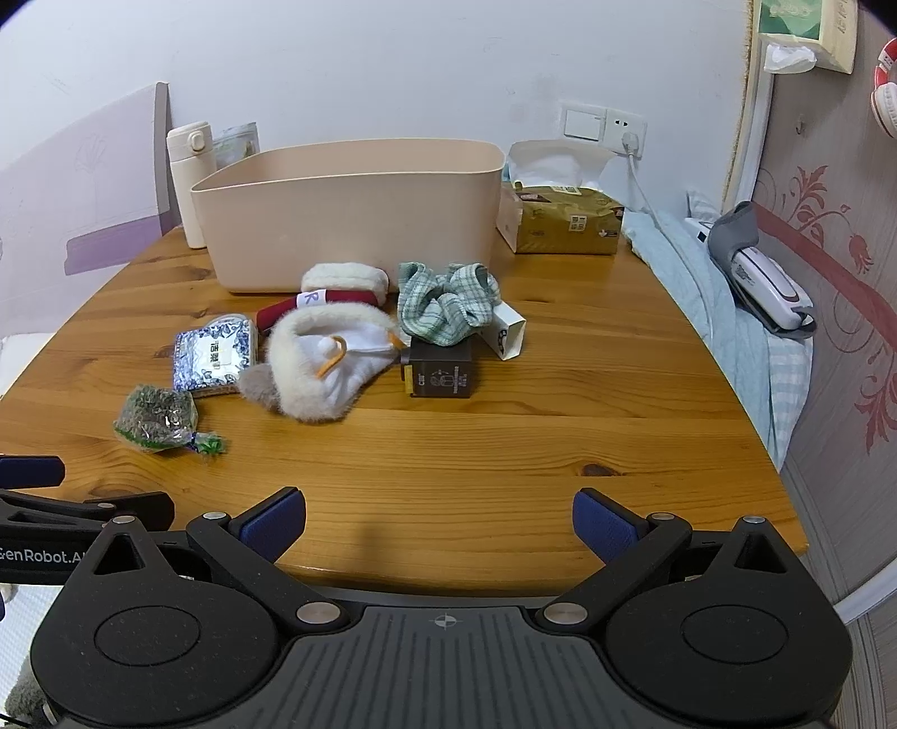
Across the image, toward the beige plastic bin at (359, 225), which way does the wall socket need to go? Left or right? Left
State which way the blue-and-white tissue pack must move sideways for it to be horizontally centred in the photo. Right
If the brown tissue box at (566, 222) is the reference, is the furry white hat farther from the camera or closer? Closer
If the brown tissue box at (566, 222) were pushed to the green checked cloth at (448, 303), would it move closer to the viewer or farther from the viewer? Closer
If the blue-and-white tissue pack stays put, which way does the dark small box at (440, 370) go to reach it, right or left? Left
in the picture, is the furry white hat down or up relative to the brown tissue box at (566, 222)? Down
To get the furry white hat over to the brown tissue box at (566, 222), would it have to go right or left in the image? Right
